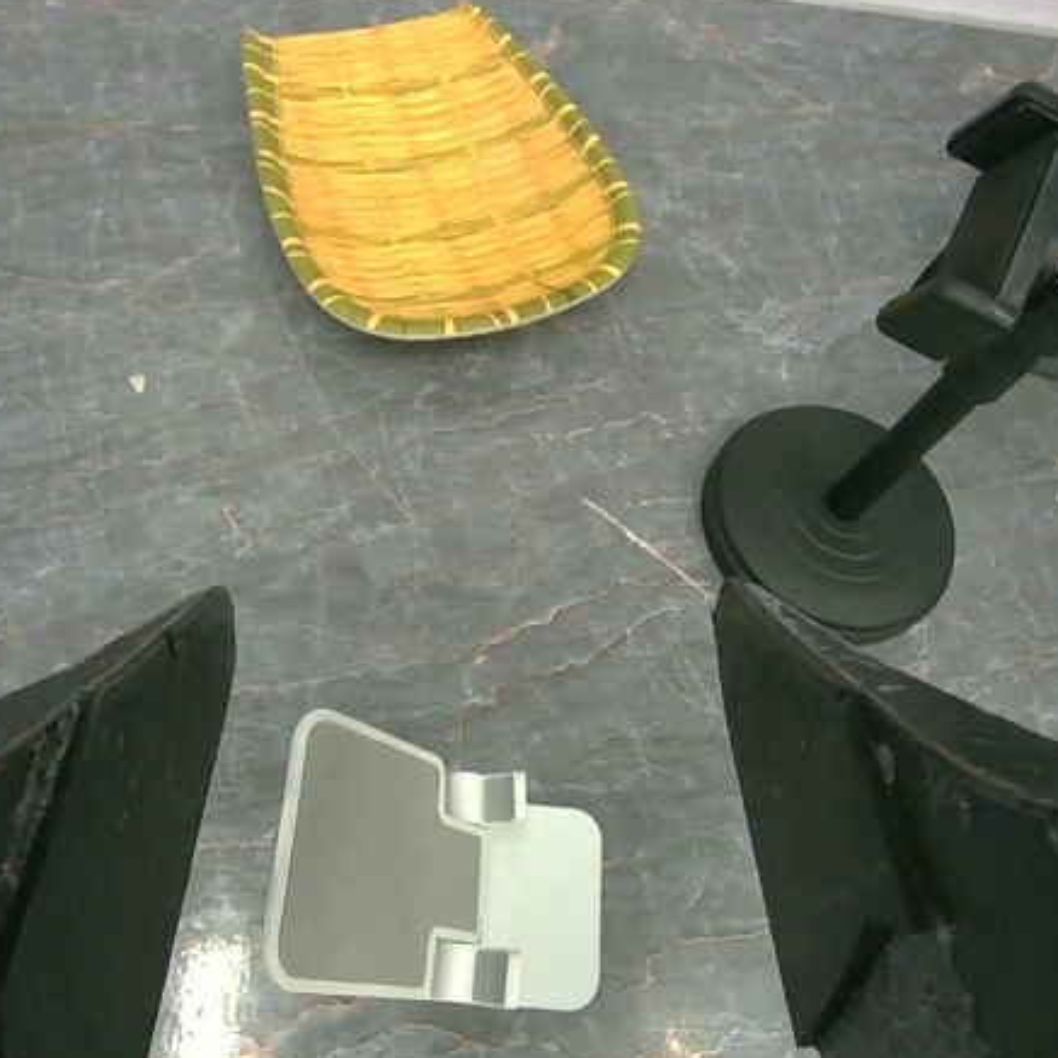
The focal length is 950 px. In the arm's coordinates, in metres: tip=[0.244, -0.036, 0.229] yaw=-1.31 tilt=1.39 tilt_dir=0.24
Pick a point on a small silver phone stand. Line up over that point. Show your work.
Small silver phone stand: pixel (437, 889)
Spot straight below the gripper: (422, 794)
Offset right in the image ≈ 0.006 m
Offset up in the image ≈ -0.024 m
Image right, in the arm's axes = (cos(yaw), sin(yaw)) = (cos(-1.31), sin(-1.31)) = (0.258, -0.966)
Image up, in the arm's axes = (-sin(yaw), cos(yaw)) = (0.966, 0.258)
Move = offset right × image right + offset up × image up = 0.006 × (0.258, -0.966) + (-0.024) × (0.966, 0.258) = (-0.022, -0.012) m
Target = tip + move = (0.244, -0.036) + (-0.022, -0.012) = (0.222, -0.048) m
Length of the move = √((-0.022)² + (-0.012)²) = 0.025 m
Already lined up (within 0.02 m)? 0.025 ≥ 0.02, so no
